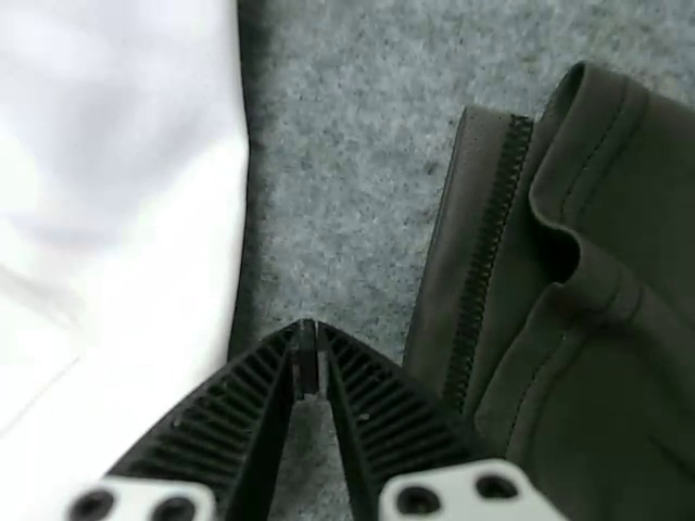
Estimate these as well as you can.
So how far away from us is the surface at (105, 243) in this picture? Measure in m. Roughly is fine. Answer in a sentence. Relative to the camera, the surface at (105, 243) sits at a depth of 0.12m.
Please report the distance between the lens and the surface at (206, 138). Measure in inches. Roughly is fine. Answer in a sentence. Relative to the camera, the surface at (206, 138) sits at a depth of 5in.
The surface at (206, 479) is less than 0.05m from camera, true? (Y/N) N.
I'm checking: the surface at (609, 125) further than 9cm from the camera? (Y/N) Y.
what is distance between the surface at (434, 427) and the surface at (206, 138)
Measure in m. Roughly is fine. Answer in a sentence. The surface at (206, 138) lies at a distance from the surface at (434, 427) of about 0.08m.
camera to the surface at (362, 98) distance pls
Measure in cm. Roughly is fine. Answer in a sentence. Along the camera's viewing axis, the surface at (362, 98) is 13cm out.
